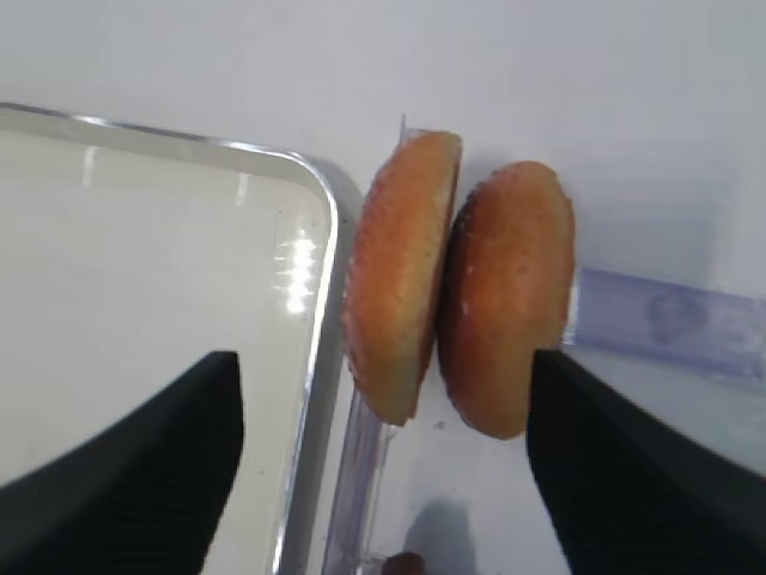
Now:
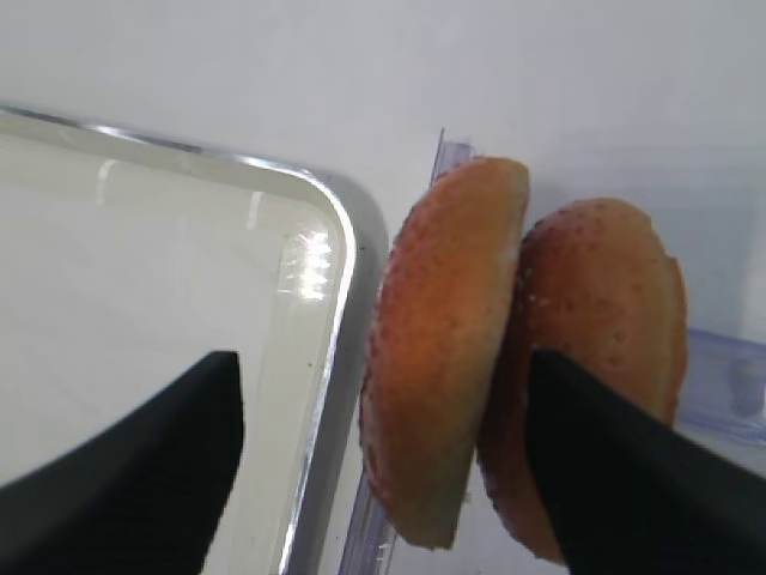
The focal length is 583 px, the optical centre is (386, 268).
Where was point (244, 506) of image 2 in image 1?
[252, 442]
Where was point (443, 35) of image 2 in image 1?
[404, 39]
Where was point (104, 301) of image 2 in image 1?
[127, 273]
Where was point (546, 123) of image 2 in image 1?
[491, 109]
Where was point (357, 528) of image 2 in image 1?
[348, 456]
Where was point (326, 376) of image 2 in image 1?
[316, 323]
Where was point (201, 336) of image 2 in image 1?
[210, 299]
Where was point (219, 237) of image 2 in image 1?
[223, 215]
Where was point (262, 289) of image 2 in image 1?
[261, 257]
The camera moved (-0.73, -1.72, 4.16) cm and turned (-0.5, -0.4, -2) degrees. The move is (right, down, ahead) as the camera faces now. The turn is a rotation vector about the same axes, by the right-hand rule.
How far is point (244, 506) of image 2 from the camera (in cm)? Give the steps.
In image 1: (252, 442)
Lens distortion: small
With the camera's turn undone = (252, 442) rotated by (0.5, 0.4, 2) degrees = (251, 432)
Disparity in y = 432 - 506 = -74 px
Pixels from centre = 432 - 268 = 164 px
Depth = (focal length · move down - pixels from centre · move ahead) / disparity = (583 · (-1.72) - 164 · 4.16) / (-74) = (-1002.76 - 682.24) / (-74) = -1685 / (-74) = 22.8 cm
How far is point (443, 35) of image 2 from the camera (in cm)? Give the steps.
In image 1: (404, 39)
Lens distortion: small
With the camera's turn undone = (404, 39) rotated by (0.5, 0.4, 2) degrees = (416, 34)
Disparity in x = 416 - 443 = -27 px
Pixels from centre = 416 - 386 = 30 px
Depth = (focal length · move right - pixels from centre · move ahead) / disparity = (583 · (-0.73) - 30 · 4.16) / (-27) = (-425.59 - 124.8) / (-27) = -550.39 / (-27) = 20.4 cm
